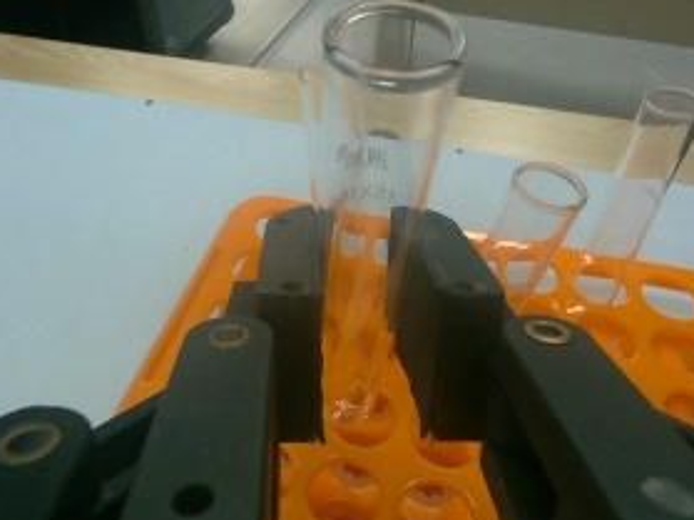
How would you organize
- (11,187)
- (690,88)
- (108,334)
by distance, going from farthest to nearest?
1. (690,88)
2. (11,187)
3. (108,334)

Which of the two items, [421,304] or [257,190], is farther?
[257,190]

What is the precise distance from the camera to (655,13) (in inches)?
48.25

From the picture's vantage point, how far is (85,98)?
34.6 cm

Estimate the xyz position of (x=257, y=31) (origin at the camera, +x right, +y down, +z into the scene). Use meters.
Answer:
(-0.346, -0.879, 2.053)

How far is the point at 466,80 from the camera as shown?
183.0 cm

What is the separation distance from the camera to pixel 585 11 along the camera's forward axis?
4.151 ft

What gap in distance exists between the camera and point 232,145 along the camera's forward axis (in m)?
0.315

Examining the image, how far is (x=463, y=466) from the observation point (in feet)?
0.455

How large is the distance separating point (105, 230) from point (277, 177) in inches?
3.67

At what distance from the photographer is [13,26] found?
4.331ft

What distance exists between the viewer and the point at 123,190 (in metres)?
0.284

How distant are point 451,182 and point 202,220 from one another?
13.5 centimetres

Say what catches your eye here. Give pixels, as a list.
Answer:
- glass test tube (376, 148)

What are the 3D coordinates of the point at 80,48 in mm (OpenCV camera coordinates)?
(-225, -179, 443)

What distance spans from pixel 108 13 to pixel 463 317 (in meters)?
1.544

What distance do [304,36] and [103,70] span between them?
1767 mm

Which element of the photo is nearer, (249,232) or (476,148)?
(249,232)
